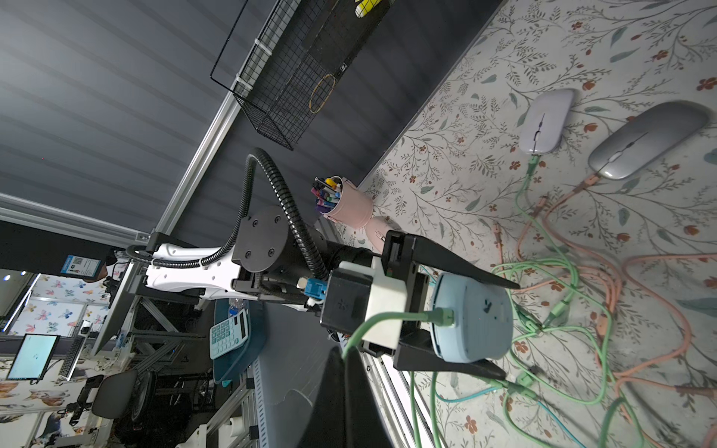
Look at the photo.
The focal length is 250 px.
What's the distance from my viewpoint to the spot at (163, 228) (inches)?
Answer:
24.9 inches.
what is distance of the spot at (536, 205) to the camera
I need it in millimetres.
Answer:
405 millimetres.
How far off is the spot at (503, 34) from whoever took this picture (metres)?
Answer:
0.549 metres.
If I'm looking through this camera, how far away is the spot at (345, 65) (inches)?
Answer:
17.3 inches.
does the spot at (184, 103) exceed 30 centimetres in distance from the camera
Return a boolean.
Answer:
True
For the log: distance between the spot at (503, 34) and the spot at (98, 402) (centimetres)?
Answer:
330.5 centimetres.
